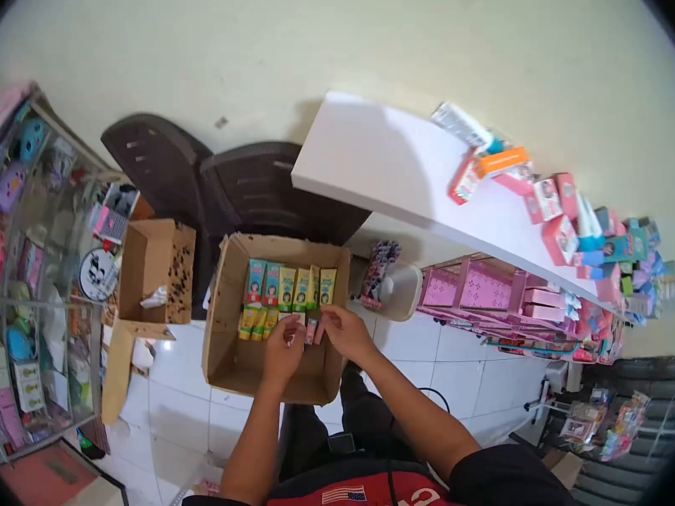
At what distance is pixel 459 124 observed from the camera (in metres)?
0.301

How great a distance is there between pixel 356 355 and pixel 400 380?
0.290 feet

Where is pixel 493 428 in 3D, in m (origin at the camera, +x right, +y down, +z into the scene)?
(1.201, 1.342, 1.373)

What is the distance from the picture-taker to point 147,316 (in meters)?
0.722

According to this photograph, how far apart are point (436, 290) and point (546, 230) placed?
31.80 inches

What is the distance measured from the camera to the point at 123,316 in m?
0.601

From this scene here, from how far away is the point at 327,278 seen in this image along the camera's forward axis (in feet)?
2.840

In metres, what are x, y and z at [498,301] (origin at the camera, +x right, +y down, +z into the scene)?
(0.613, 0.188, 0.839)

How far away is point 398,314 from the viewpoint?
1.099 m

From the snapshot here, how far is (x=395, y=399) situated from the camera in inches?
14.39

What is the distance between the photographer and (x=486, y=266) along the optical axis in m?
0.843

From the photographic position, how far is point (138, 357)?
94.5 cm

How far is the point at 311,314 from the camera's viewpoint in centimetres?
81.0

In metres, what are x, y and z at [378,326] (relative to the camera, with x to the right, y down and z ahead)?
(0.210, 0.376, 1.288)

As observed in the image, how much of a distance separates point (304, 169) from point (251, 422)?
1.324 feet
